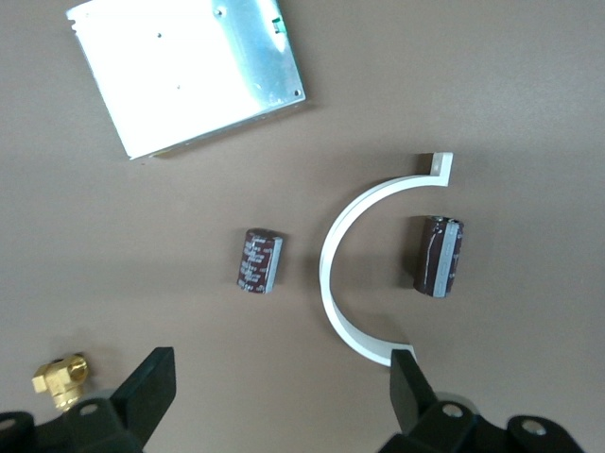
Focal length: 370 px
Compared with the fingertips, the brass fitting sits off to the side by twenty centimetres to the left.
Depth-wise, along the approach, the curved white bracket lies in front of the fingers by fifteen centimetres.
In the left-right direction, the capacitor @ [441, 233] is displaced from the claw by twelve centimetres to the right.
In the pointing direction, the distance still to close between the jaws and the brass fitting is fifteen centimetres.
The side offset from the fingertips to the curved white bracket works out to seven centimetres to the right.
